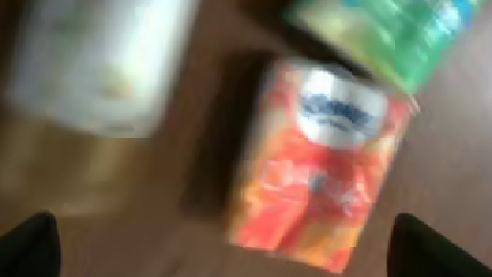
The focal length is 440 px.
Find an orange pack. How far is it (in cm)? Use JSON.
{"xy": [327, 133], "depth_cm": 16.3}
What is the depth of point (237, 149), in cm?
18.4
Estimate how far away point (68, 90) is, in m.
0.123
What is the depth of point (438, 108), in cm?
19.1
